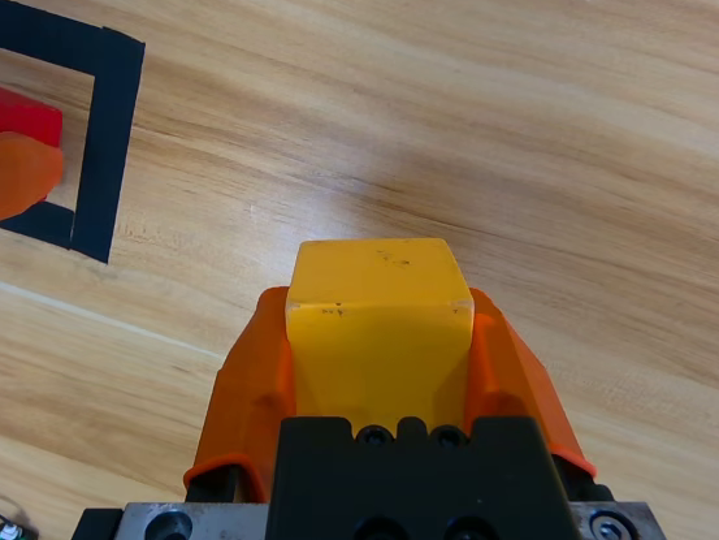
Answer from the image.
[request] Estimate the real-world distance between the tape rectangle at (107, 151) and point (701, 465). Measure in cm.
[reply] 31.5 centimeters
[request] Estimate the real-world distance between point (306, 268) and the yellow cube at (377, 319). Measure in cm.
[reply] 2.6 centimeters
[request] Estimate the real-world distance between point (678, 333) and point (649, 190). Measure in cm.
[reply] 6.7 centimeters
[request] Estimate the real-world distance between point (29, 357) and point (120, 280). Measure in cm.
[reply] 7.2 centimeters
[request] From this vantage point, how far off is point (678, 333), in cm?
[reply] 22.7 centimeters
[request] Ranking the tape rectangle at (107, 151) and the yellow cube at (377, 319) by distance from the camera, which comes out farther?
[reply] the tape rectangle
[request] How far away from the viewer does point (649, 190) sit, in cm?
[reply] 21.1 centimeters
